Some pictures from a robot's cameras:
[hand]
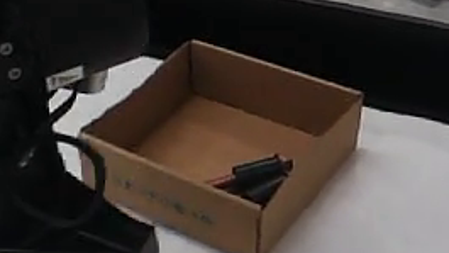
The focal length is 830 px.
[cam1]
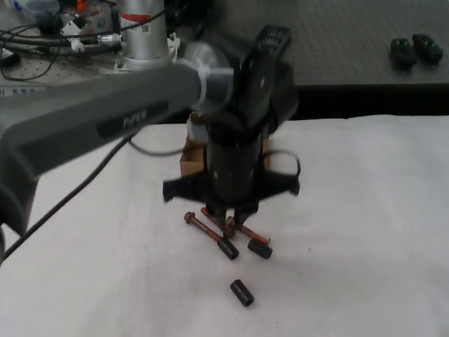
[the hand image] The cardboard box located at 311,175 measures 160 mm across.
